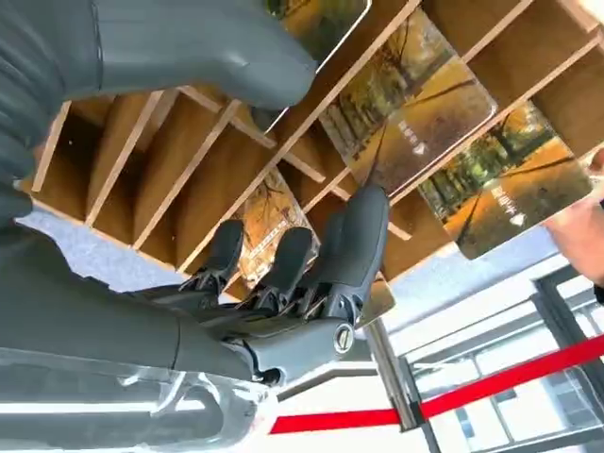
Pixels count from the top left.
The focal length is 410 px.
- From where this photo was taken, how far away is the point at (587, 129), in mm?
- Approximately 159 mm.
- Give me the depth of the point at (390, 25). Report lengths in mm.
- Approximately 137 mm.
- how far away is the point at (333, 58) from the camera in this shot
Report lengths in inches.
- Approximately 6.1 in.
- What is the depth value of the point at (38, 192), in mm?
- Approximately 208 mm.
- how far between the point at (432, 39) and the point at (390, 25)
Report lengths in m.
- Approximately 0.021 m.
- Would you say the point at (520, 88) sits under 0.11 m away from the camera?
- No.
